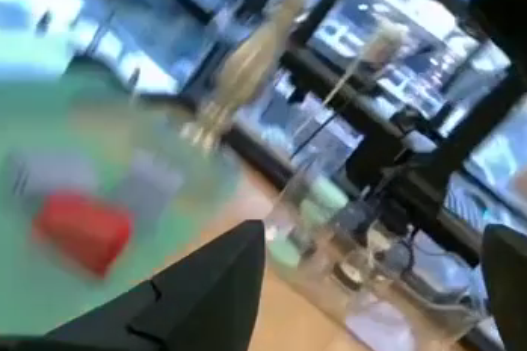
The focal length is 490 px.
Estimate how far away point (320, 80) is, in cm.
115.4
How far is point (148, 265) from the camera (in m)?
0.40
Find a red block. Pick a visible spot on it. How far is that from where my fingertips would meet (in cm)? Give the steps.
Where the fingertips would meet: pixel (371, 243), depth ≈ 11.0 cm
Red block: pixel (80, 227), depth ≈ 31.9 cm
Forward = object depth - fingertip depth = 31.9 - 11.0 = 20.9 cm
Right of the fingertips ≈ -17.1 cm
Down from the fingertips ≈ 2.7 cm
Straight-line distance = sqrt(forward^2 + right^2 + down^2) = sqrt(20.9^2 + (-17.1)^2 + 2.7^2) = 27.1 cm
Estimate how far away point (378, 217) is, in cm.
68.5
